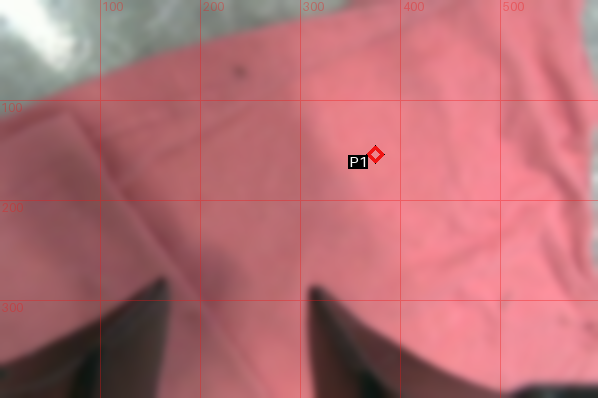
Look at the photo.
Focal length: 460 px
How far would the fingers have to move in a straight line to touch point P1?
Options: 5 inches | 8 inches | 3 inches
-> 5 inches
